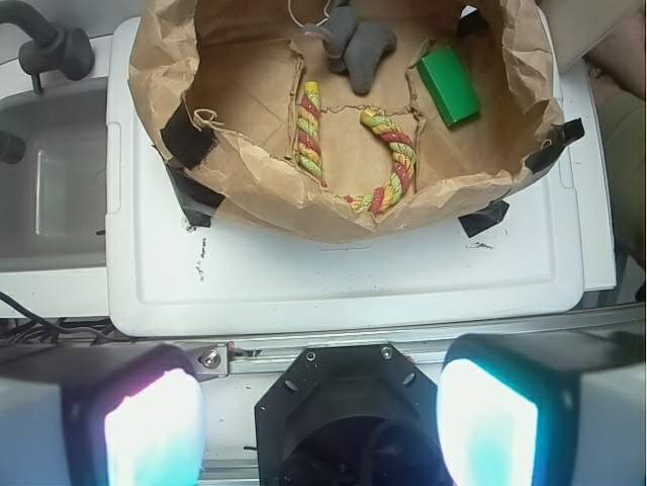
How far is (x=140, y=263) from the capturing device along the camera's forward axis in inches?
11.30

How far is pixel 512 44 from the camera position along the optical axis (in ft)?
0.626

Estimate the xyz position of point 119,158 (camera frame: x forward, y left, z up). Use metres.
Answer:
(0.290, 0.168, 0.080)

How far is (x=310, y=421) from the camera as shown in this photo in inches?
8.27

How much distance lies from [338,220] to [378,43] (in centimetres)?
18.6

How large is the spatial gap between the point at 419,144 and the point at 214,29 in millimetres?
199

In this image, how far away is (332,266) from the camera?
0.930ft

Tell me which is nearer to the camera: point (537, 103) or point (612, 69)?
point (537, 103)

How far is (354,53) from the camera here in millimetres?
262

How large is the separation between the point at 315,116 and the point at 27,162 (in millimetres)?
335

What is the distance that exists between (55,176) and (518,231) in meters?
0.477

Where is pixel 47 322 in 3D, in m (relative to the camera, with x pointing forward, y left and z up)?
(0.306, 0.253, -0.072)

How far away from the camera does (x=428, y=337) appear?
270mm

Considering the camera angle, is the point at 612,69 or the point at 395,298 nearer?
the point at 395,298

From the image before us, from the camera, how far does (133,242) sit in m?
0.286

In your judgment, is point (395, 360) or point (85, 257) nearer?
point (395, 360)

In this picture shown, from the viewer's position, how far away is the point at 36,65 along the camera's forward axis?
0.958 ft
